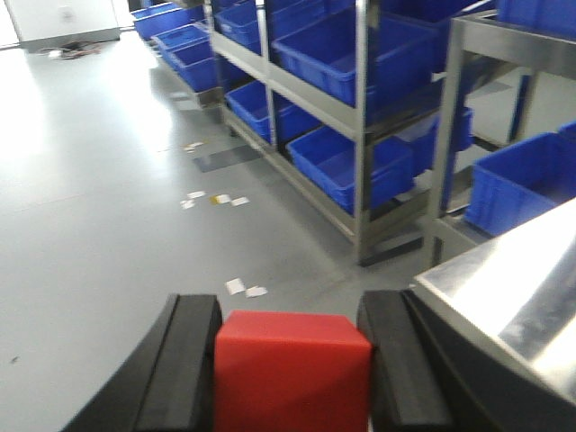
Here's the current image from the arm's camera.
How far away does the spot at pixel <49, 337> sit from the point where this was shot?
1386 millimetres.

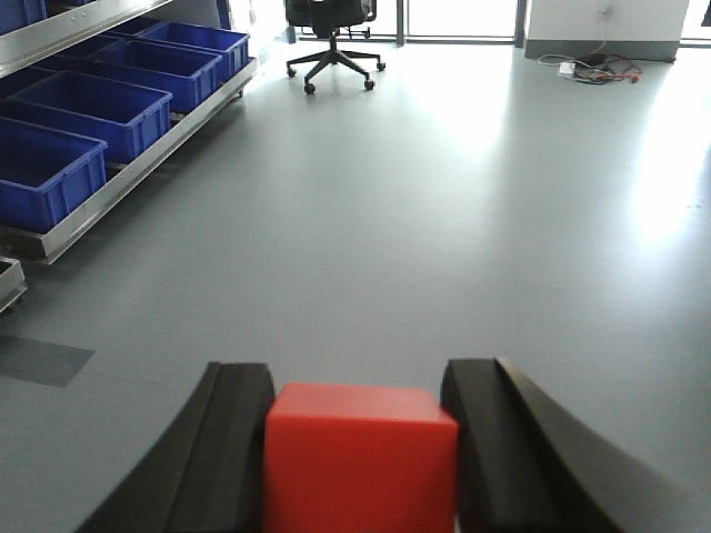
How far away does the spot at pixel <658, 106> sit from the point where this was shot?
2837 millimetres.

